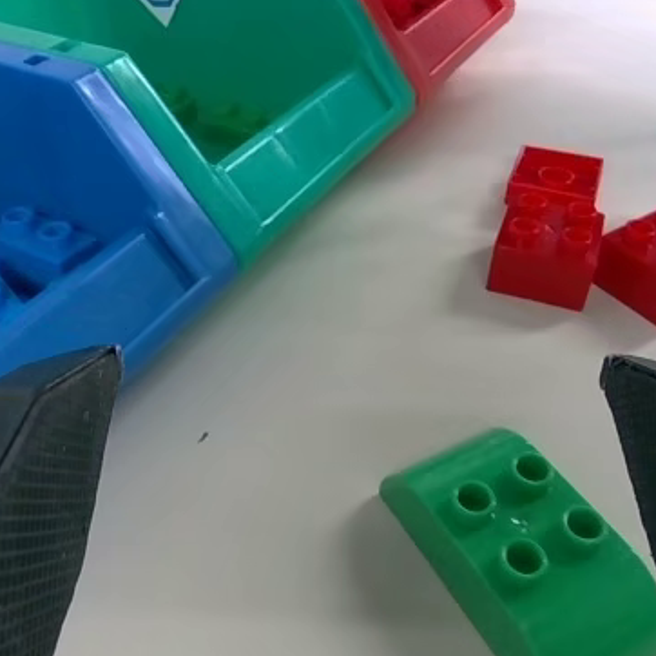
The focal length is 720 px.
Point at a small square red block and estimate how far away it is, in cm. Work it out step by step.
Pixel: (557, 174)
Opposite edges: (511, 172), (598, 178)
Size in the image = sqrt((598 - 511)**2 + (178 - 172)**2) = 87 px
Actual size ~ 3.1 cm
Distance from the camera = focal length * actual size / size in the image = 720 * 3.1 / 87 = 25.7 cm
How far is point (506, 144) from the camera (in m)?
0.306
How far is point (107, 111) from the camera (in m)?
0.181
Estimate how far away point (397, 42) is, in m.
0.270
